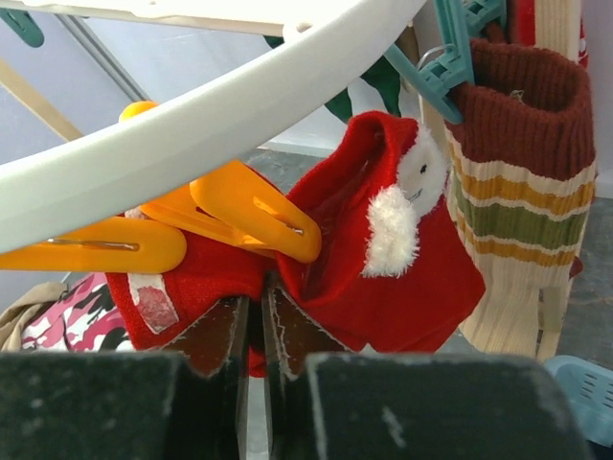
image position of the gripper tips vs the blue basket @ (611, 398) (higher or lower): Higher.
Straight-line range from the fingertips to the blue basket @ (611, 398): 347 mm.
